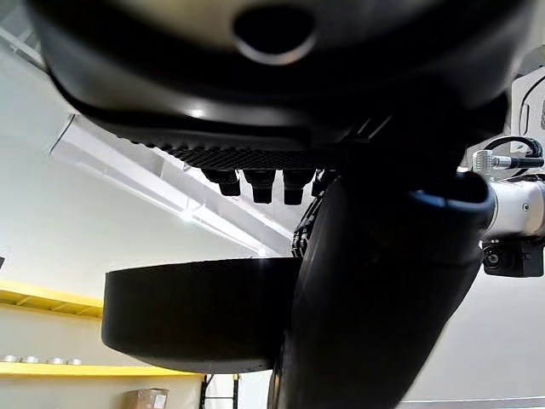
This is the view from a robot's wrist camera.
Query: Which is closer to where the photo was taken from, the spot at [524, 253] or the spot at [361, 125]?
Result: The spot at [361, 125].
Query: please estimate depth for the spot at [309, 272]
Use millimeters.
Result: I'd say 80 millimeters.
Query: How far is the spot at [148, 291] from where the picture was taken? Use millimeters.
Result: It's roughly 106 millimeters from the lens.
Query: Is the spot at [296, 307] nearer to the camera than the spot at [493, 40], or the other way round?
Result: Should be the spot at [493, 40].
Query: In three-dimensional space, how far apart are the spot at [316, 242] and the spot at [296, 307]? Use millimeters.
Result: Around 23 millimeters.
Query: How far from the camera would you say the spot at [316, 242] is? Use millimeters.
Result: It's about 77 millimeters away.
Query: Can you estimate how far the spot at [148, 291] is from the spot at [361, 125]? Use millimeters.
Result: approx 101 millimeters
